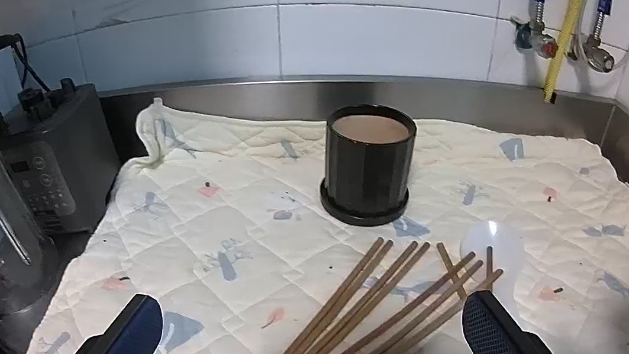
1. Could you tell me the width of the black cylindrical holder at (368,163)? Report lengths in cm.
9.8 cm
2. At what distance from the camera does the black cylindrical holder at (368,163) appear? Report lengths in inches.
14.9 in
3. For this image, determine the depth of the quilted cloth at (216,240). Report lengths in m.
0.408 m
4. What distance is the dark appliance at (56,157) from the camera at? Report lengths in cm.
34.8 cm
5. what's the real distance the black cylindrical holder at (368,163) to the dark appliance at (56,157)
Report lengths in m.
0.357 m
